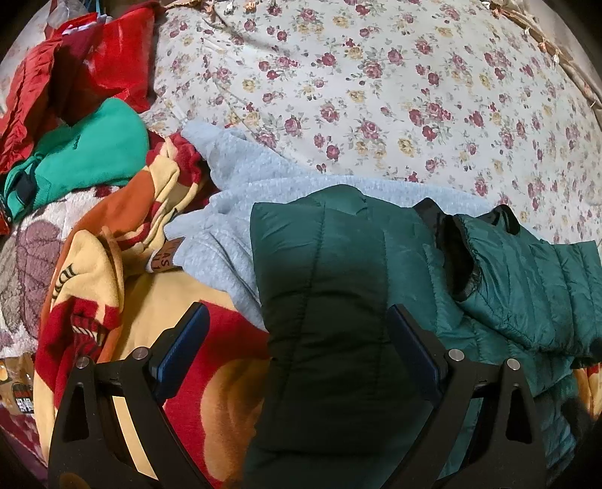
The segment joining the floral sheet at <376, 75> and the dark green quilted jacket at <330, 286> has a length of 0.330 m.
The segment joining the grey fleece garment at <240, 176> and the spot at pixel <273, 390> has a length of 0.234 m.
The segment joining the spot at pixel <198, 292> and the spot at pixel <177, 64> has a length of 0.435 m.
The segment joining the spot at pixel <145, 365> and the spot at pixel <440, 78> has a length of 0.440 m.
